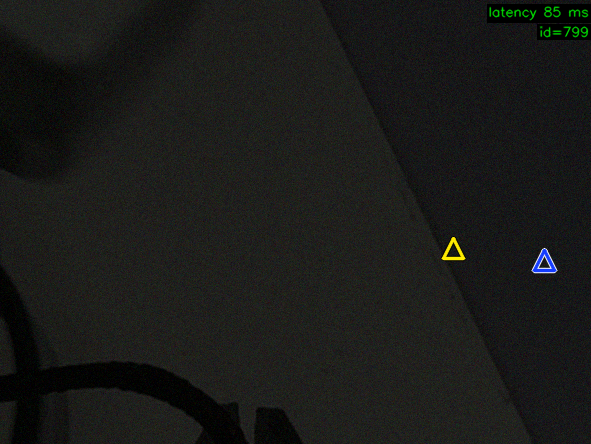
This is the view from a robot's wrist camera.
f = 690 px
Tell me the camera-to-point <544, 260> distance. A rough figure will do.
Approx. 26 inches
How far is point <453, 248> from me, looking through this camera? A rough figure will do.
Approx. 29 inches
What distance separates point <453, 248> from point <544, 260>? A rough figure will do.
Approx. 4 inches
